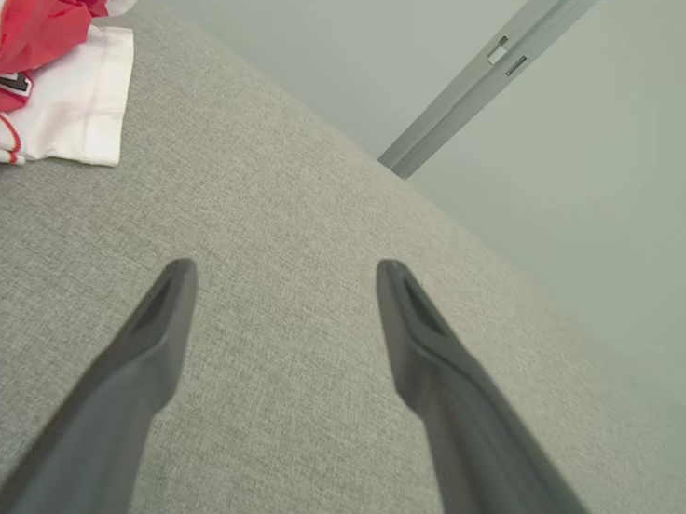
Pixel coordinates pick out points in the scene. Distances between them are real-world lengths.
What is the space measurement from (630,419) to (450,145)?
0.49 metres

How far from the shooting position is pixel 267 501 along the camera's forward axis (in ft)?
0.56

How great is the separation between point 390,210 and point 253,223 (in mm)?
157

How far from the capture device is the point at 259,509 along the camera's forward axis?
168mm

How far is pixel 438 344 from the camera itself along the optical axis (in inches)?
3.29

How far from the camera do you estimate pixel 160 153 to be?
0.24 m

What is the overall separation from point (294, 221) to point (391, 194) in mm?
158

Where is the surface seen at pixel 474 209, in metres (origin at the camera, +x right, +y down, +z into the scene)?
(0.235, -0.088, 0.864)

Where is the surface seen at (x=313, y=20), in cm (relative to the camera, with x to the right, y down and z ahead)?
(-4.3, -35.1, 66.3)

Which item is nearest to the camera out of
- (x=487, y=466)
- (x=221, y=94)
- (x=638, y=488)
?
(x=487, y=466)

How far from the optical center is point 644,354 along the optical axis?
3.436ft

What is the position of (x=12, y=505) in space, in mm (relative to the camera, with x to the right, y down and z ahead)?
(-40, 31, 49)

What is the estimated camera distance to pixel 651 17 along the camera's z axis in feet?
2.15

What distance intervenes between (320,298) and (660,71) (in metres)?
0.71

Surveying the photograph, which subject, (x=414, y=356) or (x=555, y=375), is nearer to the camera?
(x=414, y=356)

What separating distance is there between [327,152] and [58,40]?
0.22 m

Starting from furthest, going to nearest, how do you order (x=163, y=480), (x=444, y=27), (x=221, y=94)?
(x=444, y=27)
(x=221, y=94)
(x=163, y=480)

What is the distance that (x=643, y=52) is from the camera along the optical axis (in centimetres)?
68.6

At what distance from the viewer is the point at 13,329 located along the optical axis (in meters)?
0.14

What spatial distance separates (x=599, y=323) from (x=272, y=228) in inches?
36.91

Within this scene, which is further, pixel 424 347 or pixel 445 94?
pixel 445 94

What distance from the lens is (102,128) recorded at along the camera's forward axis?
205 mm
